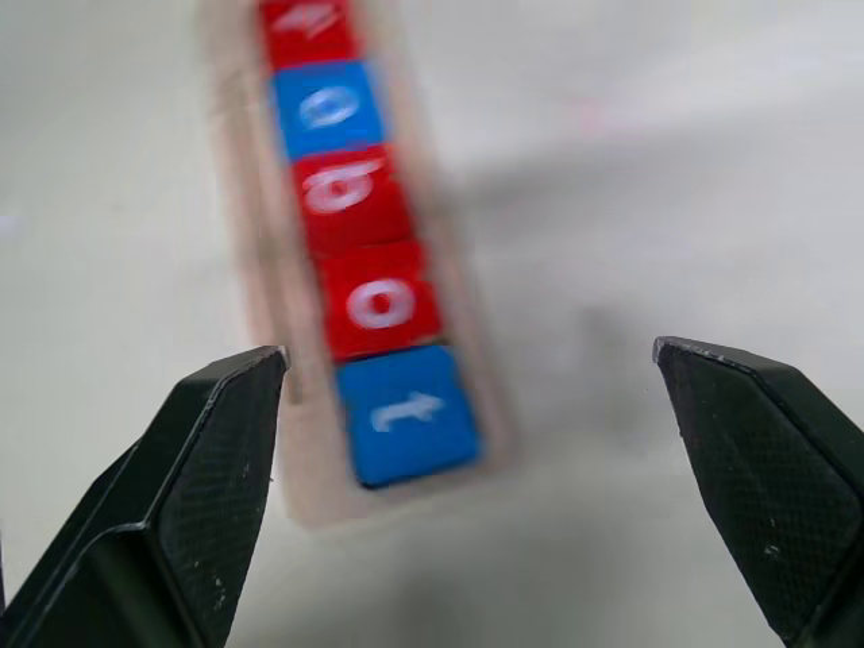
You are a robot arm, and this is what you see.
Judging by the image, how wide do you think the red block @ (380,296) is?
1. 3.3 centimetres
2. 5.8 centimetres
1
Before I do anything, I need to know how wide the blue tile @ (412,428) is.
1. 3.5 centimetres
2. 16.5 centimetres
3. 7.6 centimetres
1
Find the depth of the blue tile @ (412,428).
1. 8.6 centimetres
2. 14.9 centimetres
2
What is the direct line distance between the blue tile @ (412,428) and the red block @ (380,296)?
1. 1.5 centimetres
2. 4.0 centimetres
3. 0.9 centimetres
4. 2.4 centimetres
2
